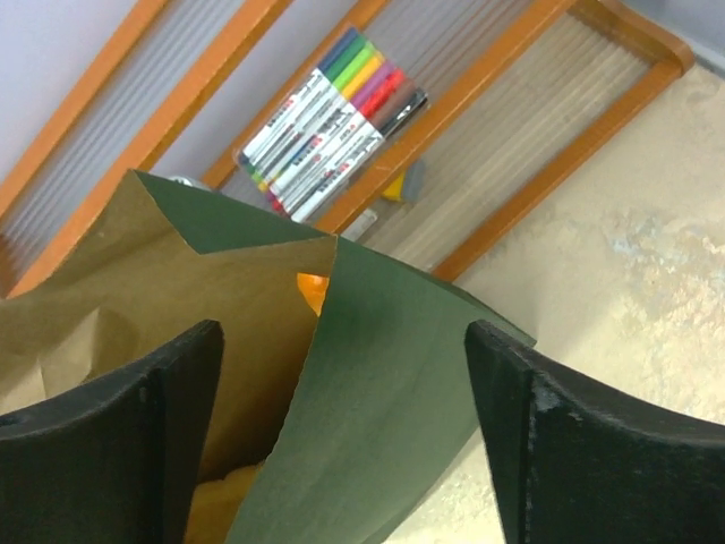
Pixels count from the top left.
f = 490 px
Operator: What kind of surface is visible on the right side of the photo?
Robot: It is a pale beige surface with some worn, blotchy patches.
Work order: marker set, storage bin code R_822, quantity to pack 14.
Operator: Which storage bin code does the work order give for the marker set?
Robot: The storage bin code for the marker set is R_822.
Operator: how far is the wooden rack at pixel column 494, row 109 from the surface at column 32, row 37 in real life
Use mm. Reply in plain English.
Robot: From the surface at column 32, row 37 to the wooden rack at pixel column 494, row 109 it is 395mm.
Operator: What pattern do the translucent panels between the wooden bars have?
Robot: Ribbed
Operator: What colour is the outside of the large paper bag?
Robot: Green
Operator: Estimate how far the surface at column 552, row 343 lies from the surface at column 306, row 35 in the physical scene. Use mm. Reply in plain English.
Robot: The surface at column 552, row 343 lies at a distance from the surface at column 306, row 35 of about 335mm.
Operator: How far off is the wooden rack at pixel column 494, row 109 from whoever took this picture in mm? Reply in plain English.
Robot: The wooden rack at pixel column 494, row 109 has a depth from the camera of 499mm.
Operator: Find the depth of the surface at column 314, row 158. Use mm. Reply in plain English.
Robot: In this image, the depth of the surface at column 314, row 158 is roughly 379mm.
